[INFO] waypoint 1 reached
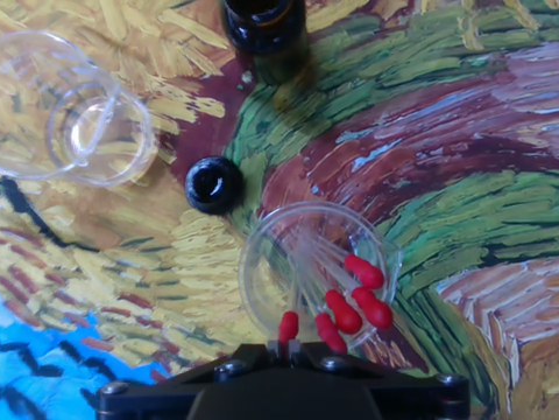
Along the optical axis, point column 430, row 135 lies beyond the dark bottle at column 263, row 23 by 0.089 meters.
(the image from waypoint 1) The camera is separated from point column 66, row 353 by 0.407 meters.
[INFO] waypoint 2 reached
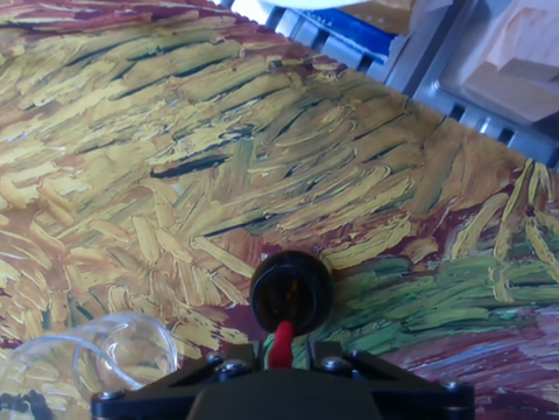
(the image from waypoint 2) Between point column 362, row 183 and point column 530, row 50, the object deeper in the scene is point column 362, row 183.
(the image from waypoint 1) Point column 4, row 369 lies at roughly 0.409 meters from the camera.
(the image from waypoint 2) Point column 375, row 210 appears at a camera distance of 0.401 meters.
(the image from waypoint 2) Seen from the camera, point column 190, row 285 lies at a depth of 0.414 meters.
